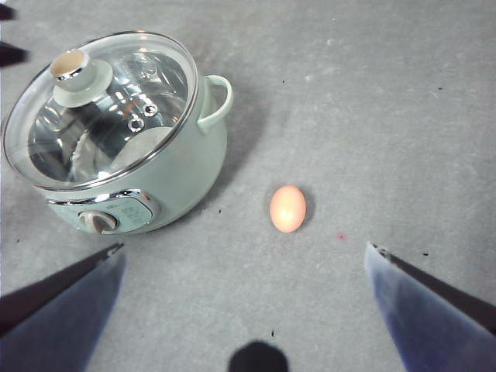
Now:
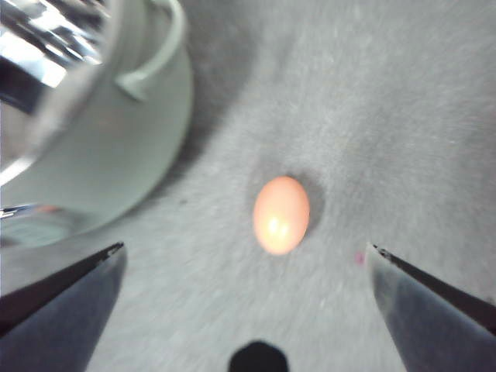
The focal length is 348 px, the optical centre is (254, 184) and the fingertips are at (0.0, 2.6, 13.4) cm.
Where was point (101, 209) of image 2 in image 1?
[173, 205]
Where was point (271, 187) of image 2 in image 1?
[281, 191]
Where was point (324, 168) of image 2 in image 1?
[313, 184]
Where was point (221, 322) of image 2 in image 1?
[249, 284]
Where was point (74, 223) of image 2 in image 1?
[158, 211]
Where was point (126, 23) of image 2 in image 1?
[202, 91]
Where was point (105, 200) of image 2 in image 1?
[177, 198]
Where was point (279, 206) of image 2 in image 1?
[286, 201]
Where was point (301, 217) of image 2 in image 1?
[301, 208]
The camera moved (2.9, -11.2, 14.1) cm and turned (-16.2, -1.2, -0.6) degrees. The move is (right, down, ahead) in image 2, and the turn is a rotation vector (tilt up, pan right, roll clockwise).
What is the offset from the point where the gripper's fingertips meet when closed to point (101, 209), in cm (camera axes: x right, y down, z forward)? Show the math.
In image 1: (173, 205)
Lens distortion: small
With the camera's turn undone = (173, 205) rotated by (16.2, 1.2, 0.6) degrees = (179, 105)
Shift in y = 105 - 209 = -104 px
Pixels from centre = 105 - 184 = -79 px
Depth = (focal length · move down - pixels from centre · move ahead) / shift = (348 · (-11.2) - (-79) · 14.1) / (-104) = (-3897.6 - (-1113.9)) / (-104) = -2783.7 / (-104) = 26.8 cm
Right of the camera ≈ -11.6 cm
Down from the camera ≈ 1.9 cm
From the fingertips = (right, down, depth) - fingertips = (-11.6, 1.9, 26.8) - (0.0, 2.6, 13.4) = (-11.6, -0.7, 13.4) cm
Would closing now pinch that exact spot? no
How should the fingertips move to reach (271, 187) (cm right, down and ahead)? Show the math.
In image 1: (281, 191)
Lens distortion: small
With the camera's turn undone = (281, 191) rotated by (16.2, 1.2, 0.6) degrees = (290, 91)
Shift in y = 91 - 187 = -96 px
Pixels from centre = 91 - 184 = -93 px
Depth = (focal length · move down - pixels from centre · move ahead) / shift = (348 · (-11.2) - (-93) · 14.1) / (-96) = (-3897.6 - (-1311.3)) / (-96) = -2586.3 / (-96) = 26.9 cm
Right of the camera = (x - centre x) · depth / focal length = (271 - 254) · 26.9 / 348 = 1.3 cm
Down from the camera = (y - centre y) · depth / focal length = (187 - 184) · 26.9 / 348 = 0.2 cm
From the fingertips = (right, down, depth) - fingertips = (1.3, 0.2, 26.9) - (0.0, 2.6, 13.4) = (1.3, -2.4, 13.5) cm
Would closing now pinch that exact spot? no
